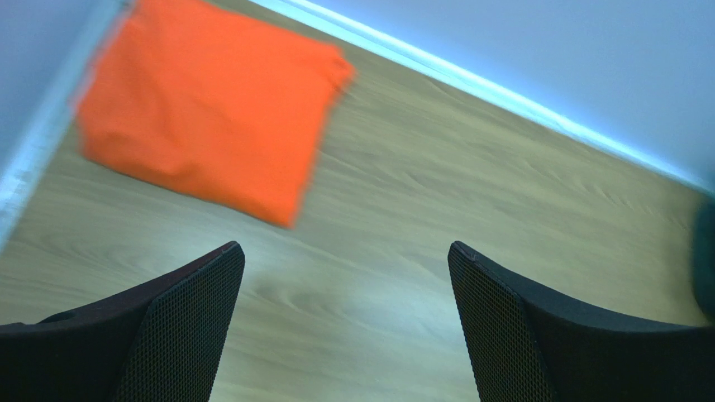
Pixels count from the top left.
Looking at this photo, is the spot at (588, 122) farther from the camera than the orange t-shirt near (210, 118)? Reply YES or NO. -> YES
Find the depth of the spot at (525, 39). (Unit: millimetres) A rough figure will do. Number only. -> 418
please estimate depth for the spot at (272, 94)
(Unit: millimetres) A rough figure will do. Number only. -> 391
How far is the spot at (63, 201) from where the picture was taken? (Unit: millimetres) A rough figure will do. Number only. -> 333
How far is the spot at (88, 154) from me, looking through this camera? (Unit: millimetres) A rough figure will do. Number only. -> 345
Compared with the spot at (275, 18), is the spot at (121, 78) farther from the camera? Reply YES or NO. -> NO
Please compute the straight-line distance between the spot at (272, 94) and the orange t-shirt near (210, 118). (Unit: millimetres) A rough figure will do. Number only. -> 69
